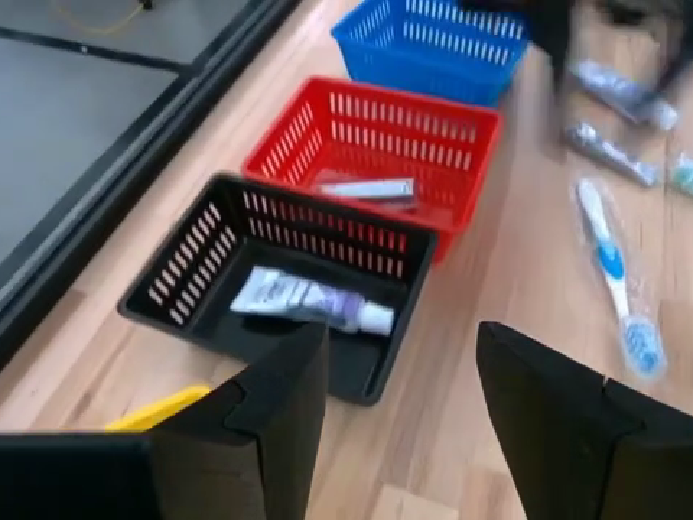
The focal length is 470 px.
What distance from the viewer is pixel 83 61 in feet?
6.746

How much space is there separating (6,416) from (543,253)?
357 millimetres

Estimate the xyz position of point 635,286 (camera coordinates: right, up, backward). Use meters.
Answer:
(0.191, -0.018, -0.300)

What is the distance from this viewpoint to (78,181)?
1630mm

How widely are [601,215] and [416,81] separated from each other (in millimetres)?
178

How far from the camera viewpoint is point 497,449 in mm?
252

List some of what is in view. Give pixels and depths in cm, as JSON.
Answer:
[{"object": "red basket", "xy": [384, 146], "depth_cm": 37.1}, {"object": "blue basket", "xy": [433, 45], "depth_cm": 45.2}, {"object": "black basket", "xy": [285, 278], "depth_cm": 30.5}]

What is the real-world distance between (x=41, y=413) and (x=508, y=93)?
0.432m

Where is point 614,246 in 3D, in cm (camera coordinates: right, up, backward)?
(18.3, 0.9, -31.1)

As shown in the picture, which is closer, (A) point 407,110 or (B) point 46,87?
(A) point 407,110

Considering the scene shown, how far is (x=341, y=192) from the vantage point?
35.2 centimetres

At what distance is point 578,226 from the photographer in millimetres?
330

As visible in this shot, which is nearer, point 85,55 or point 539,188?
point 539,188

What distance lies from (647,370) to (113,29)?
2557 mm

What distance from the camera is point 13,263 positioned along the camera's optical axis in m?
1.445

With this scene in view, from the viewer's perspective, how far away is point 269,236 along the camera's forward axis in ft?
1.088

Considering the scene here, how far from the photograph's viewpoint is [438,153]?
1.169 ft

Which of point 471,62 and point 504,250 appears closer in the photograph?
point 504,250
